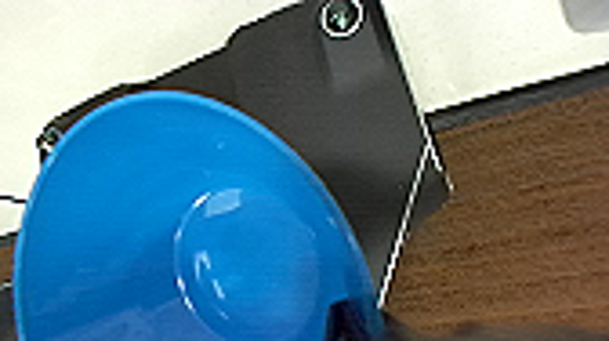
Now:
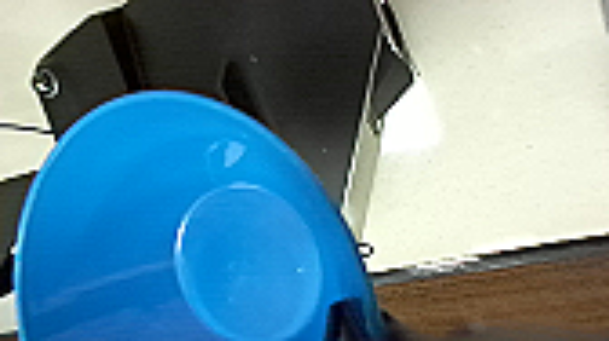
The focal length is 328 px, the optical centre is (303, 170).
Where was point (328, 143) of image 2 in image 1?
hidden
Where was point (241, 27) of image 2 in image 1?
[274, 124]
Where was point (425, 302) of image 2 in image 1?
out of view
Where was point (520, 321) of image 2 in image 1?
out of view
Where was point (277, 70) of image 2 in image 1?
hidden
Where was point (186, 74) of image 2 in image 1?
hidden
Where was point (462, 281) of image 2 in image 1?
out of view
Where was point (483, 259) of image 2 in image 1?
out of view
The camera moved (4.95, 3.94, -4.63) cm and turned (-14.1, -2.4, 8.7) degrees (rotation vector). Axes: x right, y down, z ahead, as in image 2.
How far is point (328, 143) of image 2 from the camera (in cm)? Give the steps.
In image 1: hidden, so can't triangulate
Depth ≈ 43.8 cm
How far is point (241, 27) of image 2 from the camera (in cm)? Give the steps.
In image 1: (274, 124)
Lens distortion: small
Without the rotation = (274, 124) rotated by (14.1, 2.4, -8.7) degrees = (273, 42)
Parallax in x = 273 - 241 = 32 px
Pixels from centre = 273 - 303 = -30 px
Depth = (focal length * move right - pixels from centre * move ahead) / parallax = (328 * 4.95 - (-30) * (-4.63)) / 32 = (1623.6 - 138.9) / 32 = 1484.7 / 32 = 46.4 cm
